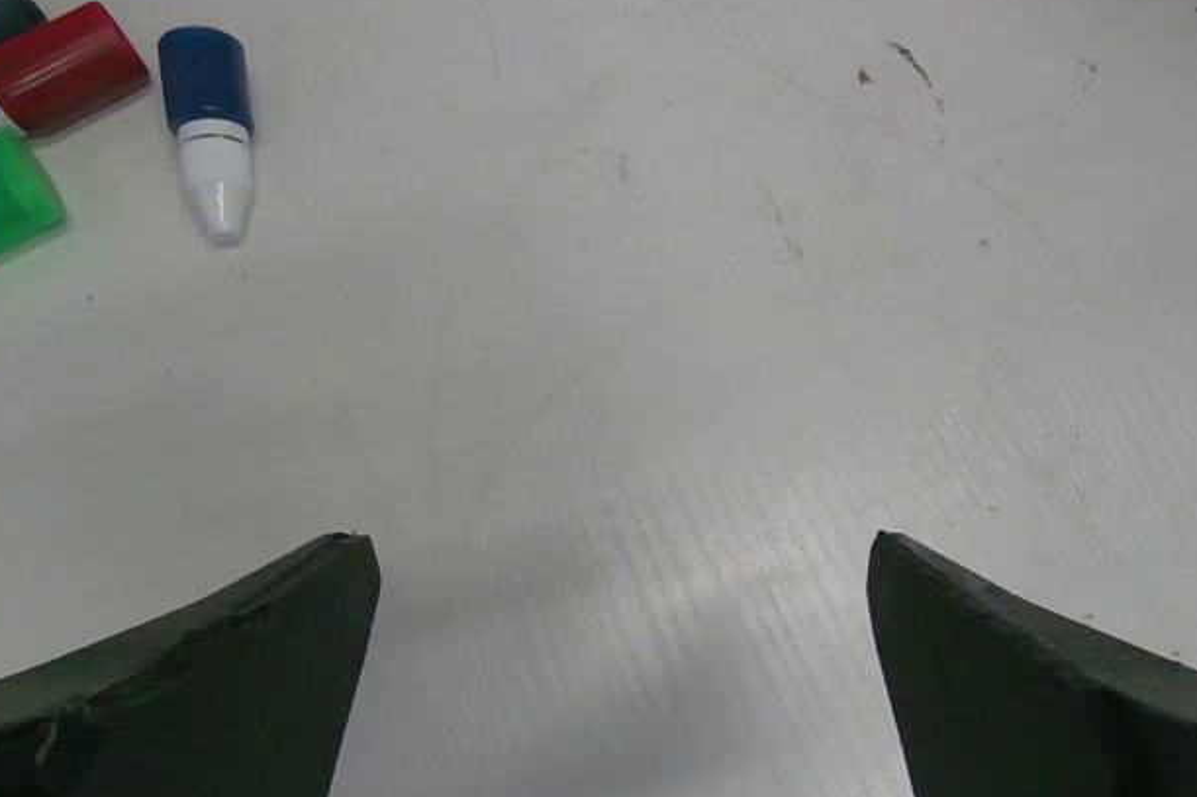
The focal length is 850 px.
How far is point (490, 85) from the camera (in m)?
0.237
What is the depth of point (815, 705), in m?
0.207
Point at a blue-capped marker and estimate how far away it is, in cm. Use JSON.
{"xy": [202, 57], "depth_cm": 21.0}
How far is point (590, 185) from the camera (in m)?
0.233
